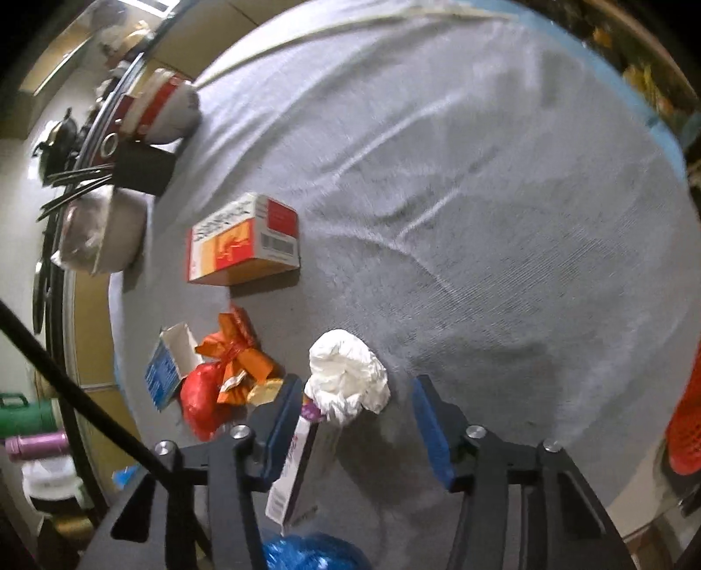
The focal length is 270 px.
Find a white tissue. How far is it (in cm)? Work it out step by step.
Location: (346, 380)
Edge pixels: (316, 405), (373, 353)
Size in the image = √((373 − 316)² + (405 − 353)²) = 77 px
True size ≈ 4.0 cm
Distance from the camera = focal length × true size ÷ size in the image = 270 × 4.0 ÷ 77 = 14.0 cm
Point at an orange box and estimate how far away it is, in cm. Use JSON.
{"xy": [246, 240], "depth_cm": 15.2}
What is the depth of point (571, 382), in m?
0.113
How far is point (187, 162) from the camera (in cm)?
28.4
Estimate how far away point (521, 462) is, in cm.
6.3
